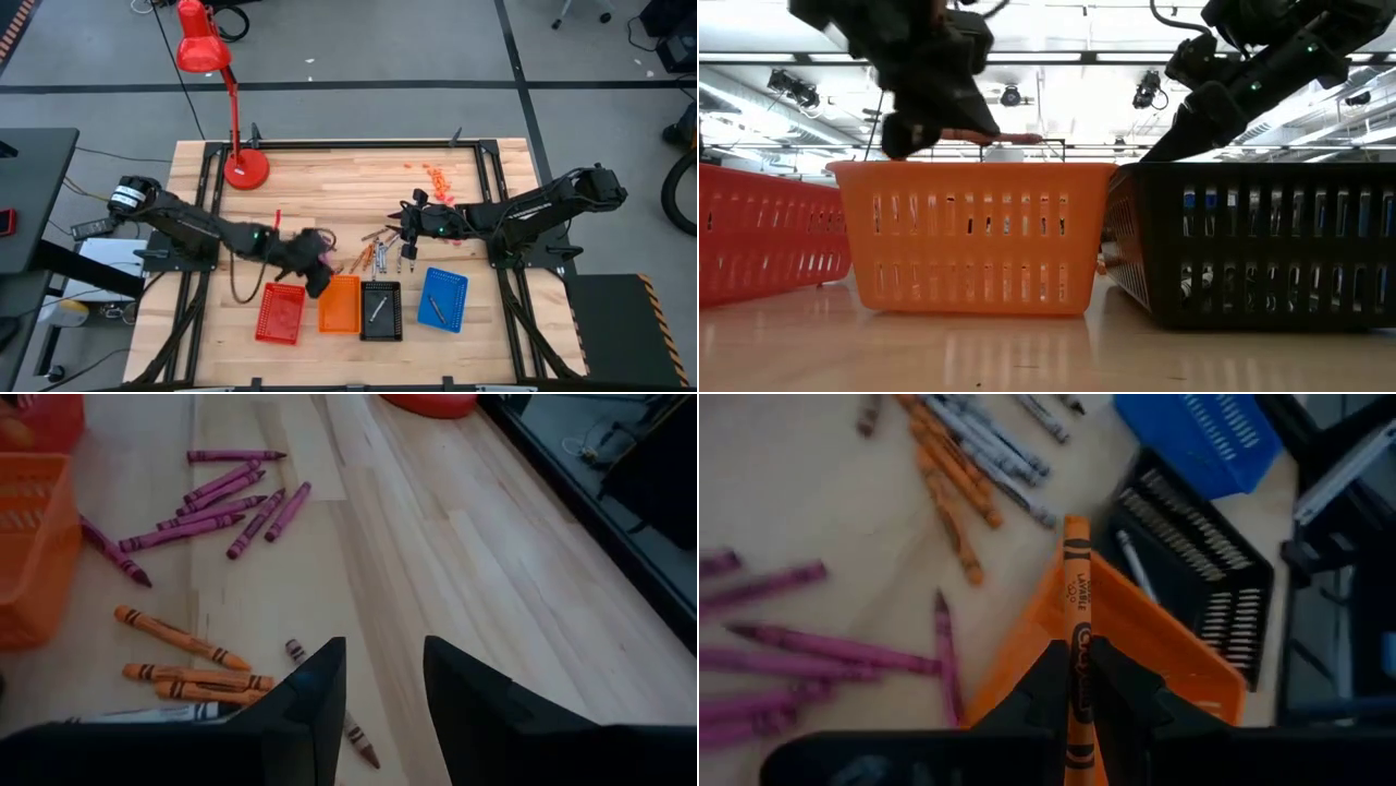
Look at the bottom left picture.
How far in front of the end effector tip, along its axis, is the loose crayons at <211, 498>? 20.5 centimeters more.
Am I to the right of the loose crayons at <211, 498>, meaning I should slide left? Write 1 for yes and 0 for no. 1
